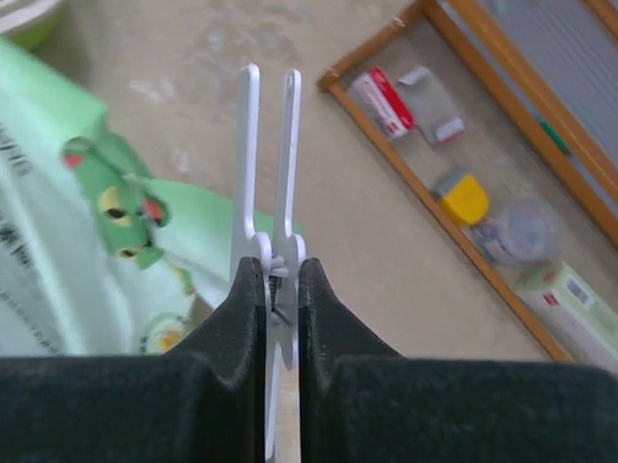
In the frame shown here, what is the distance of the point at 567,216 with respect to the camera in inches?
21.61

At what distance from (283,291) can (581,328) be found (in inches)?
16.53

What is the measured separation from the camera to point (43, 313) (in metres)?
0.23

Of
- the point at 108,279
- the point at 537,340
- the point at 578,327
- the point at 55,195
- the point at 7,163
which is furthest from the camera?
the point at 537,340

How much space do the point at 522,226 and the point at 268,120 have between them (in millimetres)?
263

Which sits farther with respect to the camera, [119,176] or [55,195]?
[119,176]

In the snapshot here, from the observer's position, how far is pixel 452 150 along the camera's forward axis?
1.705ft

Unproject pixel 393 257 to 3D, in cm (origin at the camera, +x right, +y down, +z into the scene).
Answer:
(8.1, 2.5, 47.1)

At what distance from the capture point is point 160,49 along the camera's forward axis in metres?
0.44

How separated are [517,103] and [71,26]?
0.47 meters

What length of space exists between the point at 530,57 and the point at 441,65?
0.16 meters

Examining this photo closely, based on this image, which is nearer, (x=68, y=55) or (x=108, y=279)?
(x=108, y=279)

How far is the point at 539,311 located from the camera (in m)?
0.48

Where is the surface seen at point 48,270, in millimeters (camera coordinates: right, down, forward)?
(-127, 19, 230)

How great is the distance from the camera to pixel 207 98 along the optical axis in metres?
0.45

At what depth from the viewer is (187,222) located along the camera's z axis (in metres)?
0.31

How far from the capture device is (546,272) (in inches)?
18.80

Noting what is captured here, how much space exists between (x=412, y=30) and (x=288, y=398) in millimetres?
408

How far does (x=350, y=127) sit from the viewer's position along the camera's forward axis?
1.606ft

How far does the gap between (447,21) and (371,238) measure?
0.27m

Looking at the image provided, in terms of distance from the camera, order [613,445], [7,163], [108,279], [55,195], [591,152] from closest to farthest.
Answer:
[613,445] → [7,163] → [55,195] → [108,279] → [591,152]

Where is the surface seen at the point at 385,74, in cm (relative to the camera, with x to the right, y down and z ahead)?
(8.0, -16.6, 50.9)

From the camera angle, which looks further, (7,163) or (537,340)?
(537,340)
